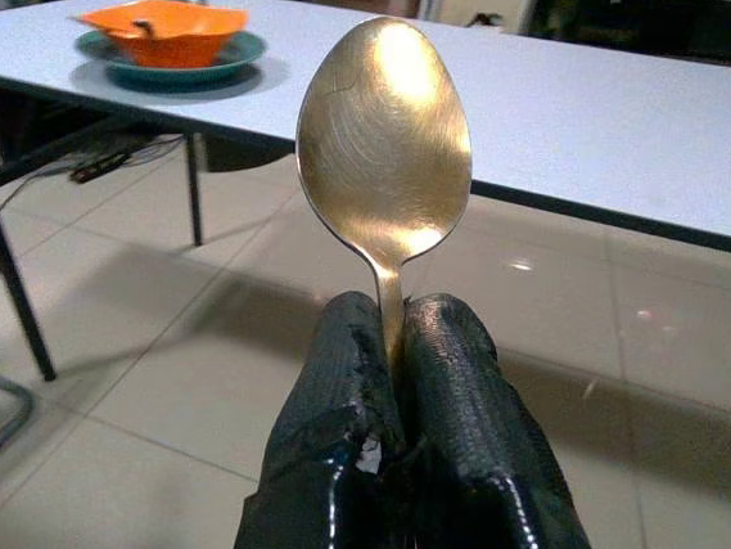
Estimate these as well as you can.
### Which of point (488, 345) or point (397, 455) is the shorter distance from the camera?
point (397, 455)

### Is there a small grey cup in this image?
No

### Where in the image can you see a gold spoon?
(382, 147)

